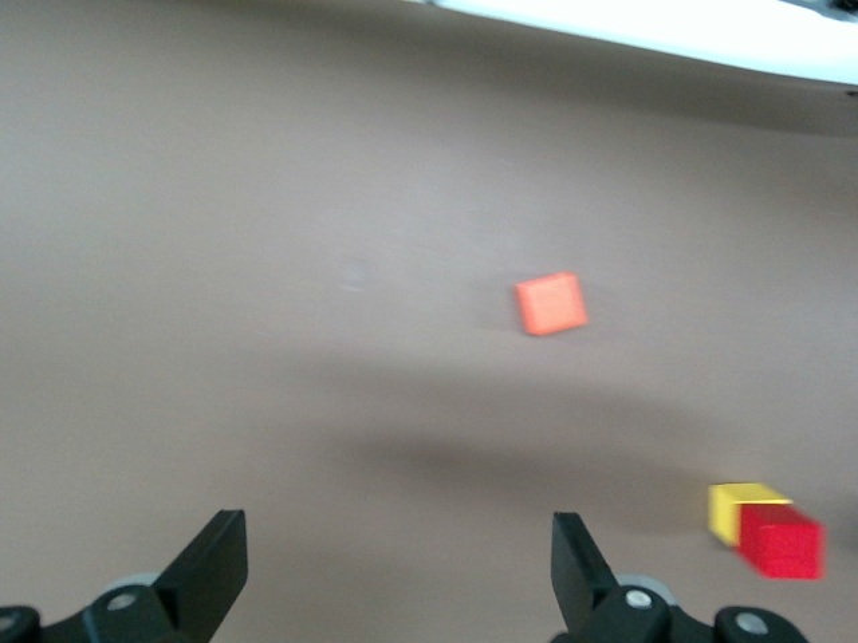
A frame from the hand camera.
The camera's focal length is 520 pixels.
Prompt: Suppose the gripper picks items starting from the bottom of the frame and working up. Which of the orange cube at x=550, y=300 or the red block at x=782, y=541 does it pick first?
Response: the red block

Prompt: Which would a vertical shutter slit moving right-to-left across the frame expose last, the orange cube at x=550, y=300 or the yellow block at x=725, y=496?
Response: the orange cube

Prompt: When the yellow block at x=725, y=496 is dragged toward the photo's centre, which side of it leads, left or right?
Response: left

Prompt: If this image were rotated 180 degrees, on which side of the orange cube at x=550, y=300 would the red block at x=782, y=541 be, left or right?
Response: left

